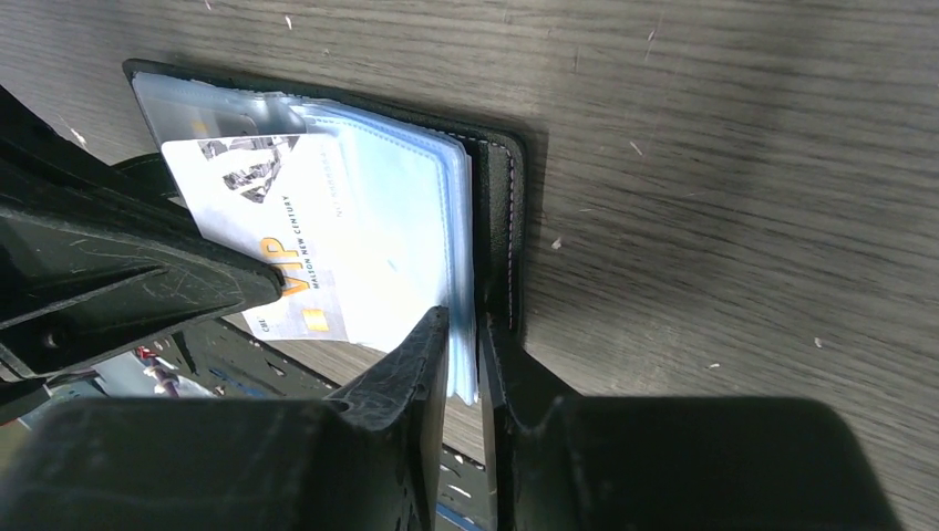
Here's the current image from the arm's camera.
> how far left-right is the thin whitish credit card seen at <262, 193> relative to the hand
Round it.
Probably 6 cm left.
> If the hand keeps moving straight where it points, how far until the fingertips are level with the thin whitish credit card seen at <262, 193>? Round it.
About 3 cm along the axis.
